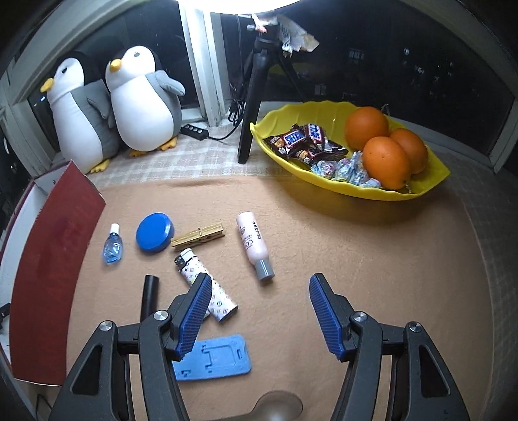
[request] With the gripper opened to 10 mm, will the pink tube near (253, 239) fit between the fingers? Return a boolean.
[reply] False
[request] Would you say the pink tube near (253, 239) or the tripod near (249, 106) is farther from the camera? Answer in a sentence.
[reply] Checking the pink tube near (253, 239) against the tripod near (249, 106), the farther from the camera turns out to be the tripod.
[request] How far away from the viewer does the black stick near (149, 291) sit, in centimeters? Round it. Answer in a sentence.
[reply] The range from the camera to the black stick near (149, 291) is 17 cm.
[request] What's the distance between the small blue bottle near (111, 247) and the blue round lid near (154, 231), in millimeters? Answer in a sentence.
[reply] The small blue bottle near (111, 247) and the blue round lid near (154, 231) are 68 mm apart.
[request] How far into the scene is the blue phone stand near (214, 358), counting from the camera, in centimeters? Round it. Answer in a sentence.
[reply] The depth of the blue phone stand near (214, 358) is 15 cm.
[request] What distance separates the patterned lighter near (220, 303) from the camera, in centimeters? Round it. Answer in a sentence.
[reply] In camera coordinates, the patterned lighter near (220, 303) has a depth of 17 cm.
